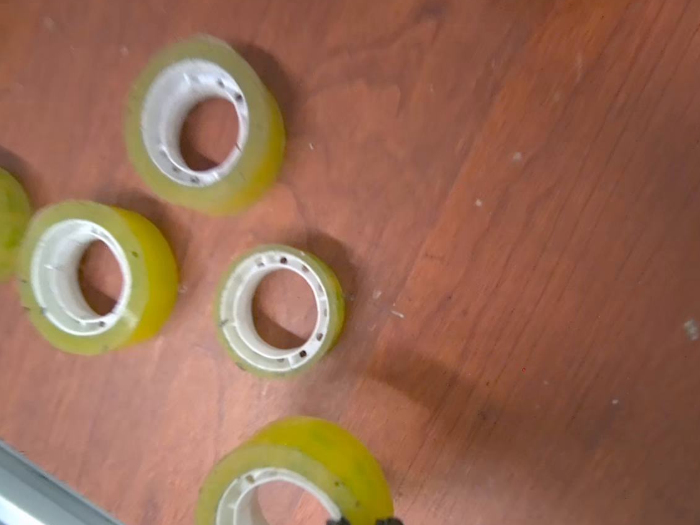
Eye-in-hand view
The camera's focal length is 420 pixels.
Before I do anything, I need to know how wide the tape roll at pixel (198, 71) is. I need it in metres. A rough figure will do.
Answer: Around 0.05 m, I'd say.
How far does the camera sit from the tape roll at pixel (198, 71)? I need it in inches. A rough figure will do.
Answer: 5 in.
